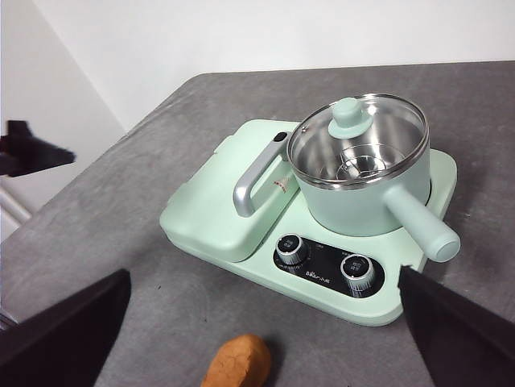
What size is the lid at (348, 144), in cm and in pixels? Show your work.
Physical span ≈ 15.2 cm
Opposite edges: (291, 163), (425, 119)
Span in pixels = sqrt((425 - 291)^2 + (163 - 119)^2) = 141 px
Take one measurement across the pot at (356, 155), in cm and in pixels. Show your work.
Physical span ≈ 17.1 cm
Opposite edges: (343, 234), (375, 94)
Span in pixels = sqrt((375 - 343)^2 + (234 - 94)^2) = 144 px
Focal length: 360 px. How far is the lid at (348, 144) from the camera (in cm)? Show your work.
Depth = focal length * physical span / span in pixels = 360 * 15.2 / 141 = 38.8 cm
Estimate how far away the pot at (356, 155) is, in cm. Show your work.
Depth = focal length * physical span / span in pixels = 360 * 17.1 / 144 = 42.8 cm
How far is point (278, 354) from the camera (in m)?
0.417
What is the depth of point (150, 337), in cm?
49.2
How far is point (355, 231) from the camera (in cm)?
41.8
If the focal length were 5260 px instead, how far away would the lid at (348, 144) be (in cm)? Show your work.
Depth = focal length * physical span / span in pixels = 5260 * 15.2 / 141 = 567.0 cm
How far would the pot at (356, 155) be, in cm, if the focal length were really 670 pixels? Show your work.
Depth = focal length * physical span / span in pixels = 670 * 17.1 / 144 = 79.6 cm
